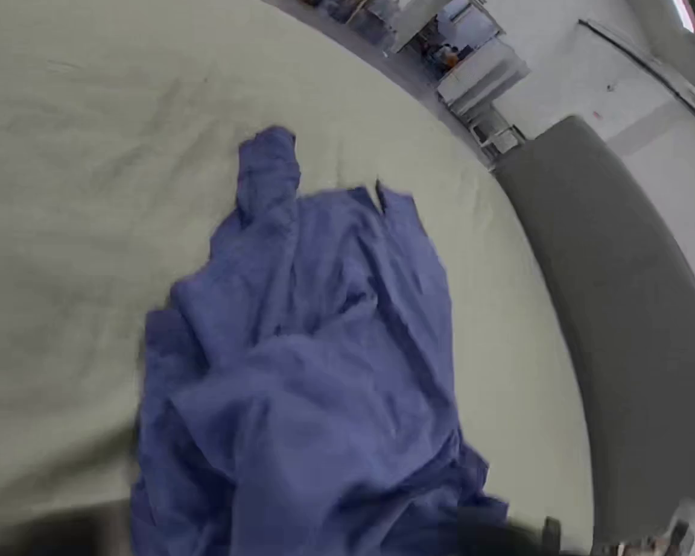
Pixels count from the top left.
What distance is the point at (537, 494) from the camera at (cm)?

41.9 cm.

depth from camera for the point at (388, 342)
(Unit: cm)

29.9 cm.

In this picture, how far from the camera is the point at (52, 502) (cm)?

9.4 cm.

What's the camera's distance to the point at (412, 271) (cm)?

39.7 cm.

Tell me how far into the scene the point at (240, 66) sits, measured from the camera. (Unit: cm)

44.7 cm.

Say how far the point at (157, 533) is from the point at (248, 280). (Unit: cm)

17.4 cm.

